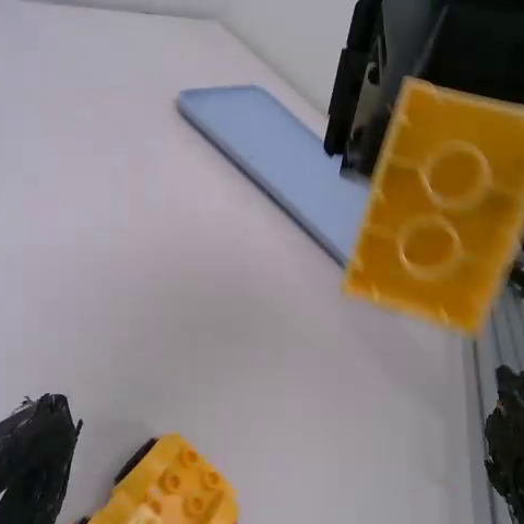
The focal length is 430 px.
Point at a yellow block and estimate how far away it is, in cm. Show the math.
Pixel: (467, 161)
Edge pixels: (417, 313), (488, 98)
Apparent size = sqrt((488 - 417)**2 + (313 - 98)**2) = 226 px
True size ~ 4.7 cm
Distance = focal length * true size / apparent size = 430 * 4.7 / 226 = 8.9 cm
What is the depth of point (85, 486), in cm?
20.6
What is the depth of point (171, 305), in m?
0.31
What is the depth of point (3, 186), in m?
0.29
